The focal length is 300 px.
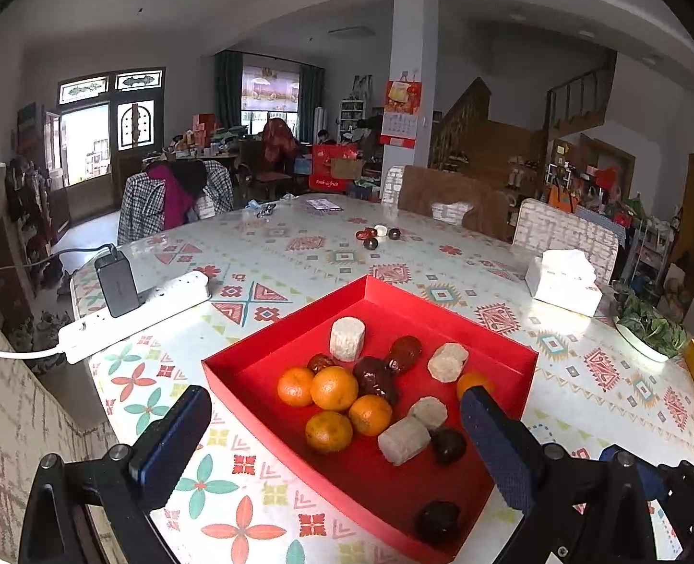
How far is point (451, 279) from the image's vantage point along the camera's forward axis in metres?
0.48

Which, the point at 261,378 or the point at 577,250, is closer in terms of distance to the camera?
the point at 261,378

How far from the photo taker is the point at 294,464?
0.16 meters

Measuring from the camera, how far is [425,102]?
7.685 feet

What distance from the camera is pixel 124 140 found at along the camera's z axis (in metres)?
3.32

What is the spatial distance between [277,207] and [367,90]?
249.25 inches

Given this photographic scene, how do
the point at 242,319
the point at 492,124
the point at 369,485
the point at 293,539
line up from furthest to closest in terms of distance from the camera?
the point at 492,124 → the point at 242,319 → the point at 369,485 → the point at 293,539

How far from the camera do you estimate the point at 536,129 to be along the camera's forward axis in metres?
3.41

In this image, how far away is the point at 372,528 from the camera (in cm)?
13.1

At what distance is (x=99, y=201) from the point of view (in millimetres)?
3248

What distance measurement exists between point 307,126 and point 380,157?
178.75 inches

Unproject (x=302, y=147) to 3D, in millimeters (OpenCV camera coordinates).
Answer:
(-576, -1809, 3627)

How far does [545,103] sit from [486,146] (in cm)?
152.9

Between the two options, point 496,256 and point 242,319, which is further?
point 496,256

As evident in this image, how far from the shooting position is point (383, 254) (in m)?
0.54

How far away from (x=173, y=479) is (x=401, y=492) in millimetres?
161

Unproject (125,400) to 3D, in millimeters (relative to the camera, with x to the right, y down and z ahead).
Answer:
(-205, 107, 201)

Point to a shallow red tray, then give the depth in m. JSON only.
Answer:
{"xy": [434, 309], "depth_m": 0.328}
